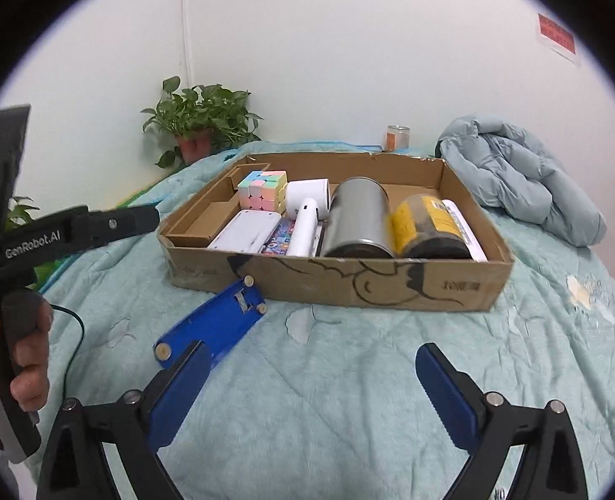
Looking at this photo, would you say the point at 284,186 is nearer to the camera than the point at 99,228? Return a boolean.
False
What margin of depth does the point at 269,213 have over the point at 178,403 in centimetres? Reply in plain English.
It's 27.4 cm deeper.
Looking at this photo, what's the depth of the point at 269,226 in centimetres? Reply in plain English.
Roughly 32.1 cm from the viewpoint.
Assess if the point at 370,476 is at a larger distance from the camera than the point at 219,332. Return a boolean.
False
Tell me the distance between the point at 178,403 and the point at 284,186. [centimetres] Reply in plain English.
The distance is about 32.5 cm.
